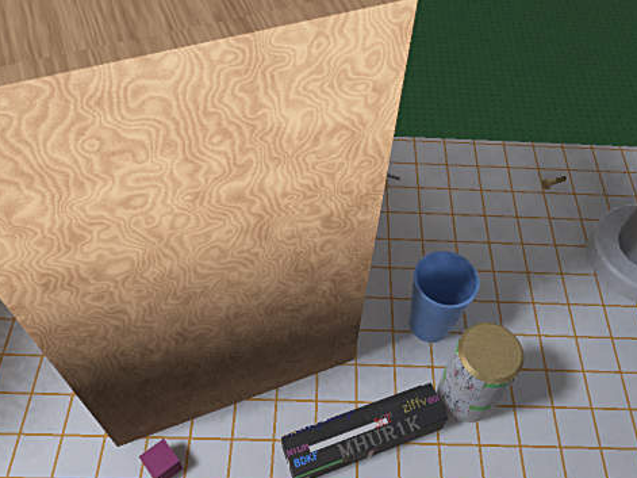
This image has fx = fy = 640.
Based on this photo, what's the distance between the box seen at (x=363, y=432) and the can seen at (x=479, y=371)?
(a) 14.0 centimeters
(b) 30.6 centimeters
(c) 45.3 centimeters
(d) 20.7 centimeters
a
the cup seen at (x=442, y=287) or the block seen at (x=161, y=462) nearer to camera
(a) the block
(b) the cup
a
How far is the spot at (x=438, y=322) located from the block seen at (x=161, y=462)?
(a) 32.5 centimeters
(b) 16.1 centimeters
a
Give the 3D distance separating the spot at (x=195, y=210) and the cup seen at (x=442, y=287).
(a) 70.3 centimeters
(b) 40.9 centimeters
b
